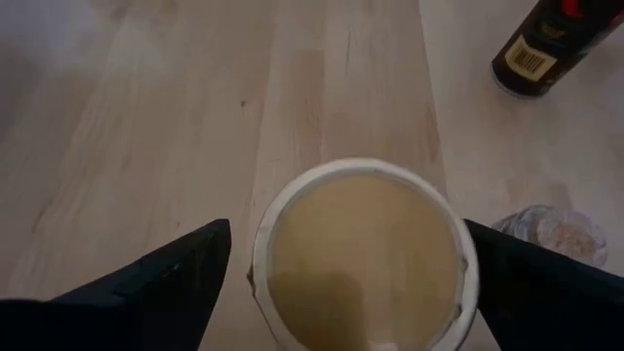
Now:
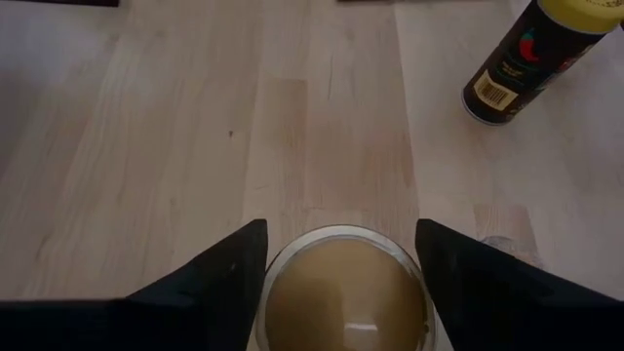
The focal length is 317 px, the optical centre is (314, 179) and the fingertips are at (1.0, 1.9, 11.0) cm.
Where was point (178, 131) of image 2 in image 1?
[188, 102]
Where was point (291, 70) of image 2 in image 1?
[306, 40]
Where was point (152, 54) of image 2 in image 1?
[162, 28]
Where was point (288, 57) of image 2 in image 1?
[304, 27]
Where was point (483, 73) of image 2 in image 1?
[517, 39]
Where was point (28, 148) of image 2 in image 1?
[30, 119]
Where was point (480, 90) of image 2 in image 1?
[512, 58]
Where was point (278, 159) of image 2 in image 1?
[293, 131]
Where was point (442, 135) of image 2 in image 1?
[470, 108]
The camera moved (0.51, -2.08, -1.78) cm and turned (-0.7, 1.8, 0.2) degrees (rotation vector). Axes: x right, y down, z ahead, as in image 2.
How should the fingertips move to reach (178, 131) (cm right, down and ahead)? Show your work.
Match in image 1: (188, 102)
Lens distortion: small
Without the rotation = (188, 102) rotated by (0.7, -1.8, -0.2) degrees = (176, 97)
Parallax in y = 97 - 131 = -34 px
Pixels from centre = 97 - 179 = -82 px
Depth = (focal length · move down - pixels from centre · move ahead) / parallax = (317 · (-2.08) - (-82) · (-1.78)) / (-34) = (-659.36 - 145.96) / (-34) = -805.32 / (-34) = 23.7 cm
Right of the camera = (x - centre x) · depth / focal length = (178 - 314) · 23.7 / 317 = -10.2 cm
Down from the camera = (y - centre y) · depth / focal length = (131 - 179) · 23.7 / 317 = -3.6 cm
From the fingertips = (right, down, depth) - fingertips = (-10.2, -3.6, 23.7) - (1.0, 1.9, 11.0) = (-11.2, -5.5, 12.7) cm
Between the fingers? no
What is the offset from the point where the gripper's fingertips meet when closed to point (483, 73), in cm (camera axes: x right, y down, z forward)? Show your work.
Match in image 1: (517, 39)
Lens distortion: small
Without the rotation = (517, 39) rotated by (0.7, -1.8, -0.2) degrees = (504, 36)
Parallax in y = 36 - 73 = -37 px
Pixels from centre = 36 - 179 = -143 px
Depth = (focal length · move down - pixels from centre · move ahead) / parallax = (317 · (-2.08) - (-143) · (-1.78)) / (-37) = (-659.36 - 254.54) / (-37) = -913.9 / (-37) = 24.7 cm
Right of the camera = (x - centre x) · depth / focal length = (483 - 314) · 24.7 / 317 = 13.2 cm
Down from the camera = (y - centre y) · depth / focal length = (73 - 179) · 24.7 / 317 = -8.3 cm
From the fingertips = (right, down, depth) - fingertips = (13.2, -8.3, 24.7) - (1.0, 1.9, 11.0) = (12.2, -10.2, 13.7) cm
Between the fingers? no
